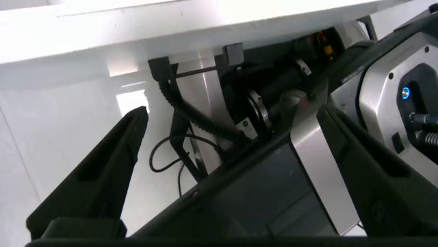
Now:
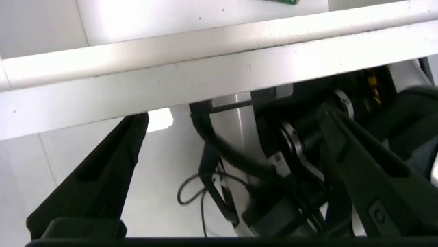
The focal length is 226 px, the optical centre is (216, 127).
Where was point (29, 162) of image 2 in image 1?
out of view
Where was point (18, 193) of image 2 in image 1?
out of view
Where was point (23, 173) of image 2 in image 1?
out of view
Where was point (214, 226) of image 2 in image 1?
hidden
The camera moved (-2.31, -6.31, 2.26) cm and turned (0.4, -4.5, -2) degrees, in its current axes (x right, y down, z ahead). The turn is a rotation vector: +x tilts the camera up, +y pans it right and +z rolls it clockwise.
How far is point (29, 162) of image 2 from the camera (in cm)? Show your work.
In image 1: out of view, so can't triangulate
Estimated depth ≈ 60.1 cm
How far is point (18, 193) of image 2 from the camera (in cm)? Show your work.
In image 1: out of view, so can't triangulate
Estimated depth ≈ 60.5 cm
